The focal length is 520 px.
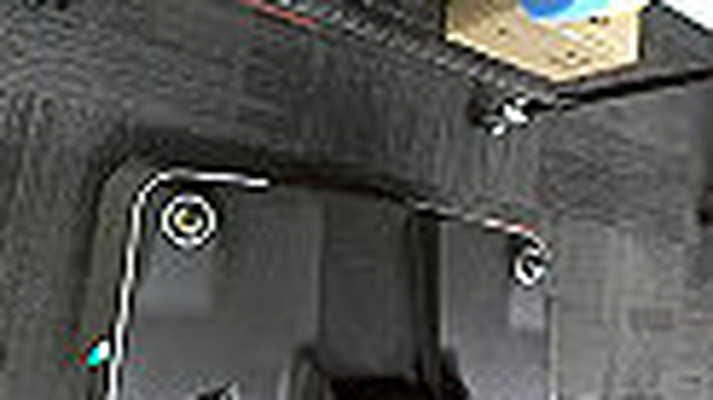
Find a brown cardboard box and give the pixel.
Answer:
(536, 31)

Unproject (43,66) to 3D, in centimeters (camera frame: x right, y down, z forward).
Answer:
(-46.4, -19.8, 72.3)

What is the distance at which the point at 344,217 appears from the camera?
2.406 ft

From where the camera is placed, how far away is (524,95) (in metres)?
1.258

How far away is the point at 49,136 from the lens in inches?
28.61

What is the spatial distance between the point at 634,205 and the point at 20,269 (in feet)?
4.782

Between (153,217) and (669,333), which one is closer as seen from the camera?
(153,217)

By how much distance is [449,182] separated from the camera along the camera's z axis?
1152 mm

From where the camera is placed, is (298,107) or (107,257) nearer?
(107,257)

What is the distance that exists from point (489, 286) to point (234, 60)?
1.843ft

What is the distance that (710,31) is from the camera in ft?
4.999

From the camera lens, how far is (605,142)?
1.429 m

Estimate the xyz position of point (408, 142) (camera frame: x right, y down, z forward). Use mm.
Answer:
(106, -121, 1097)

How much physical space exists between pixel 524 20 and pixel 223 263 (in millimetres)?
557

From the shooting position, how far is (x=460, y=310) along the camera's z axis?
0.763 m

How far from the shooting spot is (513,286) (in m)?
0.830

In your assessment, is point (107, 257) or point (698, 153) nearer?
point (107, 257)

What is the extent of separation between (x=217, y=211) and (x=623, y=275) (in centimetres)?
123.2
